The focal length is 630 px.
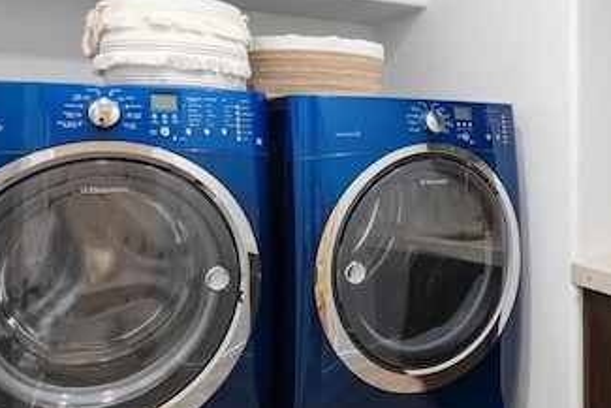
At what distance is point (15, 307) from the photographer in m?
1.31

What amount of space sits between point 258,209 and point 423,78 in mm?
1073

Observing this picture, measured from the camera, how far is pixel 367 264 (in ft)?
4.91

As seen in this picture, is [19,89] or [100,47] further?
[100,47]

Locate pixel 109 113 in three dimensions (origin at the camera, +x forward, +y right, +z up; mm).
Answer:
(1265, -366, 177)

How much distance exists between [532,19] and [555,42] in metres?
0.12

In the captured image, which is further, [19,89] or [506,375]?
[506,375]

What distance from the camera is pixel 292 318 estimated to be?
1.45 m

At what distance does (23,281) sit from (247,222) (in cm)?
43

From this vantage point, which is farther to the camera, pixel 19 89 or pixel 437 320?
pixel 437 320

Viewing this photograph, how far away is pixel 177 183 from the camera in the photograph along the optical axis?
1.34 meters

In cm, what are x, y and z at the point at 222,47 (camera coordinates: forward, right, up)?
(152, -19, 37)

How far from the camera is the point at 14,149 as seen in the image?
122cm

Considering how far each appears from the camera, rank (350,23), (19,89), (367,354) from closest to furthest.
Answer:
1. (19,89)
2. (367,354)
3. (350,23)

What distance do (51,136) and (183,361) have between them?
20.4 inches

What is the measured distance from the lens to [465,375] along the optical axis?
63.3 inches

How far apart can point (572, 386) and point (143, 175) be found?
3.90 feet

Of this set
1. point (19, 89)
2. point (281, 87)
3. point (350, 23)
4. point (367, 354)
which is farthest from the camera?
point (350, 23)

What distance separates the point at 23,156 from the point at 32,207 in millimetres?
104

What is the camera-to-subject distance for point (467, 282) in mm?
1617

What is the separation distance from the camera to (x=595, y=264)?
5.12 feet

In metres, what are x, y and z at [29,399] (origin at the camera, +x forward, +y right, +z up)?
(1.30, -0.50, -0.35)

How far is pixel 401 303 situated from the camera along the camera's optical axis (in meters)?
1.55
